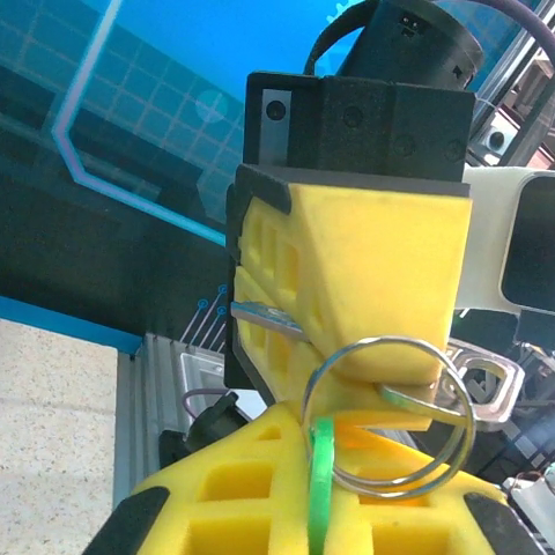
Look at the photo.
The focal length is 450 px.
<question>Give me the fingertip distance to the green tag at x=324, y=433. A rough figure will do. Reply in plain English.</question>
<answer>The green tag at x=324, y=433 lies roughly 3 cm from the fingertips.</answer>
